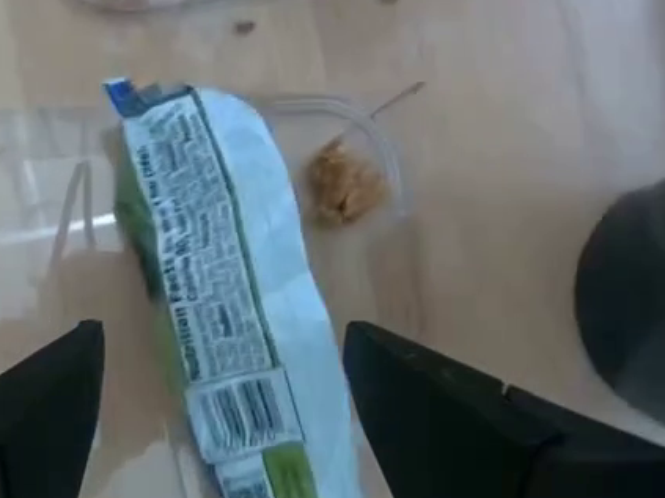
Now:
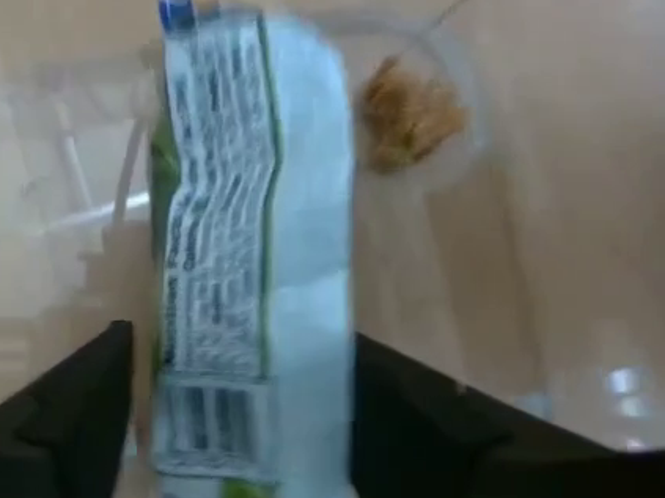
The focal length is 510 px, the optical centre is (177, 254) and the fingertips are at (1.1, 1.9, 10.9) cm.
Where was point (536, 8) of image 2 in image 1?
[448, 111]
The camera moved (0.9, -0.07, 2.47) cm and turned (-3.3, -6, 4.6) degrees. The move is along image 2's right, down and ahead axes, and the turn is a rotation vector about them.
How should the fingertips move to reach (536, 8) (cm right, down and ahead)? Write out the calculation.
In image 1: (448, 111)
Lens distortion: small
Without the rotation = (448, 111) rotated by (3.3, 6, -4.6) degrees = (512, 43)
Parallax in y = 43 - 8 = 35 px
Pixels from centre = 43 - 254 = -211 px
Depth = (focal length * move down - pixels from centre * move ahead) / parallax = (510 * (-0.07) - (-211) * 2.47) / 35 = (-35.7 - (-521.17)) / 35 = 485.47 / 35 = 13.9 cm
Right of the camera = (x - centre x) * depth / focal length = (536 - 177) * 13.9 / 510 = 9.8 cm
Down from the camera = (y - centre y) * depth / focal length = (8 - 254) * 13.9 / 510 = -6.7 cm
Offset = (right, down, depth) - fingertips = (9.8, -6.7, 13.9) - (1.1, 1.9, 10.9) = (8.7, -8.6, 3.0) cm
Between the fingers? no
